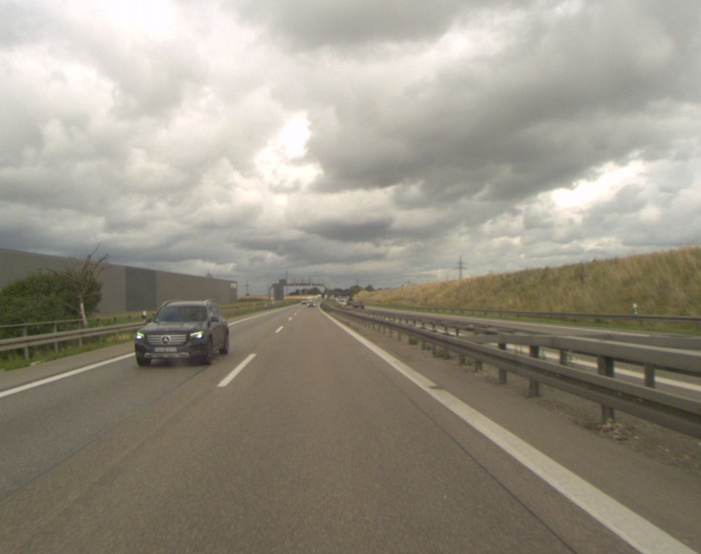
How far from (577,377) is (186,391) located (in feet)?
24.3

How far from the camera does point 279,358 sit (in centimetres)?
1532

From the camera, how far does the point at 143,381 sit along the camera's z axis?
11.1 metres

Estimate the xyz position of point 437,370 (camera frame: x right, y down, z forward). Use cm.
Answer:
(190, 218, 1240)

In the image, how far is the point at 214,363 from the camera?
14437 millimetres

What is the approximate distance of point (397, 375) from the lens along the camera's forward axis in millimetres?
11867

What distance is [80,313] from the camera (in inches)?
1023

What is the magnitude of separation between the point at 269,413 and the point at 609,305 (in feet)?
142

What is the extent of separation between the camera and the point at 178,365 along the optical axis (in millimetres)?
13983

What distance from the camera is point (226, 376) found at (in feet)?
38.9

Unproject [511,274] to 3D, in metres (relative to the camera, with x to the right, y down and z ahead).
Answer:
(23.01, -0.25, 80.60)

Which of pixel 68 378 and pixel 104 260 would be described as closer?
pixel 68 378

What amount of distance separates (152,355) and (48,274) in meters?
18.0

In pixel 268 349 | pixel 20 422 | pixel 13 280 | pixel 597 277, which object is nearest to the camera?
pixel 20 422

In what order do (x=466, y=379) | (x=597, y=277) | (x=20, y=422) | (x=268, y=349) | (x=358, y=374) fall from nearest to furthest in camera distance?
(x=20, y=422), (x=466, y=379), (x=358, y=374), (x=268, y=349), (x=597, y=277)

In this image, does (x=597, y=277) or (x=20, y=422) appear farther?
(x=597, y=277)

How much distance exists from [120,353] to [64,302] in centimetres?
1042

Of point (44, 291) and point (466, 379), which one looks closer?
point (466, 379)

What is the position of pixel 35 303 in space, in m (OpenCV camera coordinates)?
(-15.42, 1.32, 24.59)

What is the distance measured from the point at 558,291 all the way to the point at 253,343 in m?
44.9

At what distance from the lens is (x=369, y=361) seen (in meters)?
14.3

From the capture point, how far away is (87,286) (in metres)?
26.1

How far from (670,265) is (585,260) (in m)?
17.5
